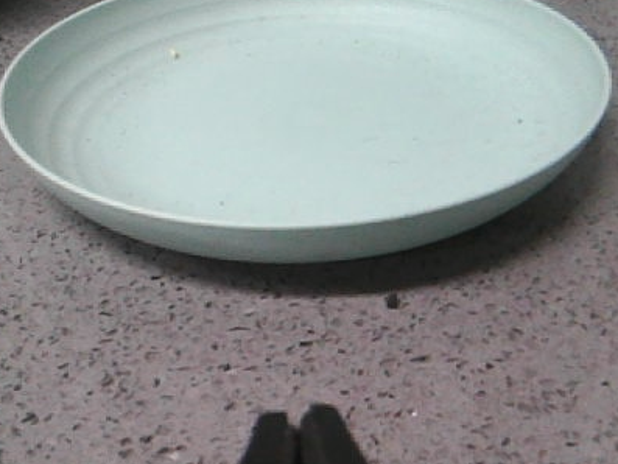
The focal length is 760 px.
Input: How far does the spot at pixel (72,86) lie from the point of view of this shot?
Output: 11.3 in.
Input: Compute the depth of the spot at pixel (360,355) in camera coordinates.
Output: 7.4 in.
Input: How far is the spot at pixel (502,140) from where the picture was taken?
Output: 10.4 in.
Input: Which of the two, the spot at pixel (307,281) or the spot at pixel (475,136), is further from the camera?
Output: The spot at pixel (475,136).
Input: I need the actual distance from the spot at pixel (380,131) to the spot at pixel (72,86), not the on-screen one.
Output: 4.6 in.
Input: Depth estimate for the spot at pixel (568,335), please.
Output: 7.6 in.
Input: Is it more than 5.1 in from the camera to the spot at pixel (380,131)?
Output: Yes.
